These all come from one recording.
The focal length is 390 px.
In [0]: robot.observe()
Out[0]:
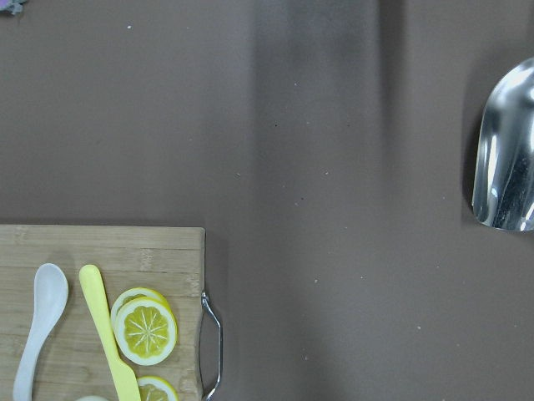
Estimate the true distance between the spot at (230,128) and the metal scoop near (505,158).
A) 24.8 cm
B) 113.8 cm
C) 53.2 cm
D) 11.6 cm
A

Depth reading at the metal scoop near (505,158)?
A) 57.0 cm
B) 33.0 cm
B

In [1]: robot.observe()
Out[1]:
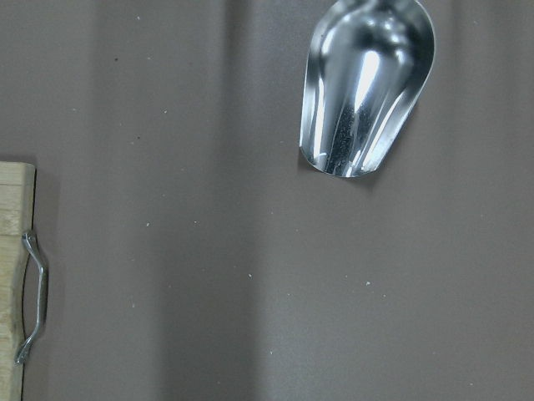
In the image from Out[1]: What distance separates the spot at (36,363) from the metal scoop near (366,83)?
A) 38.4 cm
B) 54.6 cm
A

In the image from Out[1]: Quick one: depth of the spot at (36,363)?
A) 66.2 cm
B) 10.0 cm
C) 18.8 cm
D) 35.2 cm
D

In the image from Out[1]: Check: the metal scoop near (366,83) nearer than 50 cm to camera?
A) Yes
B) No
A

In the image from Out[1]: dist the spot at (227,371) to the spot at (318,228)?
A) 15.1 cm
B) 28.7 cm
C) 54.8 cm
A

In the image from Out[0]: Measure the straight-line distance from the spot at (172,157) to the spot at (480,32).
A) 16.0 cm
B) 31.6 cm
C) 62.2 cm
B

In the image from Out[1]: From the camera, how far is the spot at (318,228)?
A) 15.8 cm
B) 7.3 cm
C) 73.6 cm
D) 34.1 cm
D

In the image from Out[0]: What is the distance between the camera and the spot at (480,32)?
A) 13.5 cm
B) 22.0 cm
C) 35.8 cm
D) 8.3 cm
C

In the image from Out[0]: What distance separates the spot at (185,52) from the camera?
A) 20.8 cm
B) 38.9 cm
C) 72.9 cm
B

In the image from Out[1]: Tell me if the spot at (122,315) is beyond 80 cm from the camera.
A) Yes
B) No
B

